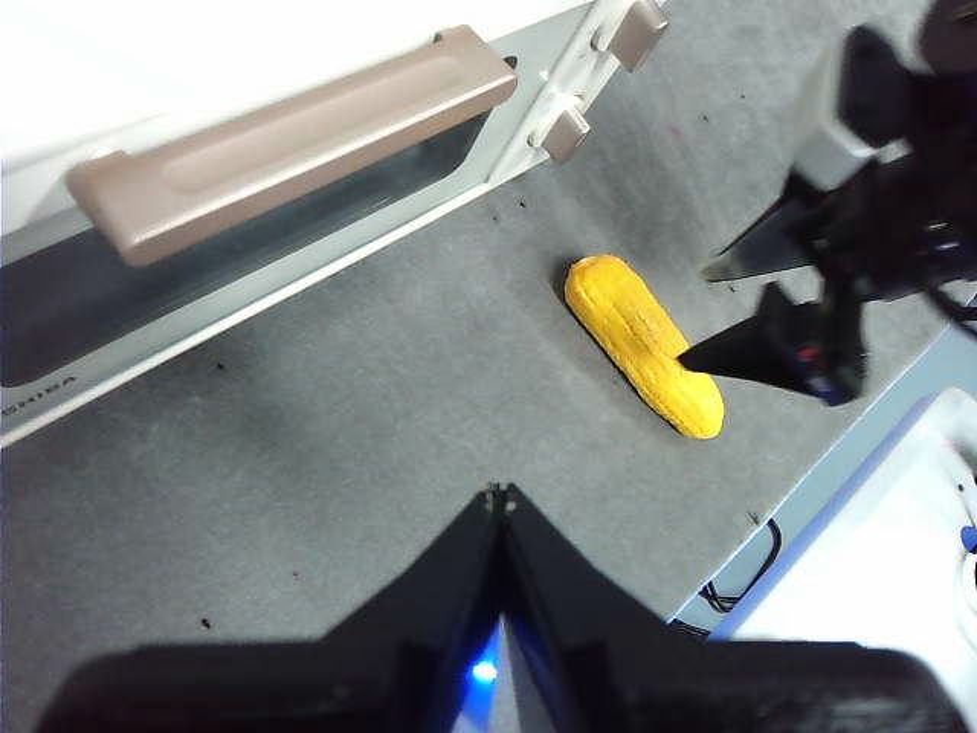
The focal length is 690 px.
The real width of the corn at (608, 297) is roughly 1.7 inches.
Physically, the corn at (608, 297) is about 5.3 inches in length.
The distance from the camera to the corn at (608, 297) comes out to 16.4 inches.
